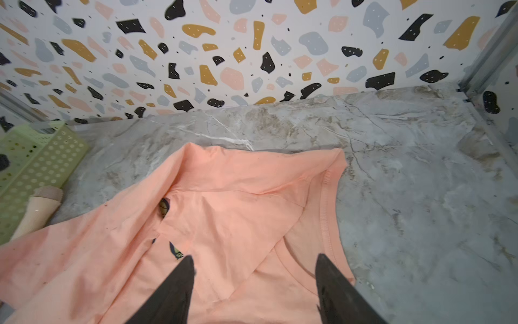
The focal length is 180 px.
- from the fingertips, is the peach cloth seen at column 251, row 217 under 97 millimetres away
Return a boolean.
= false
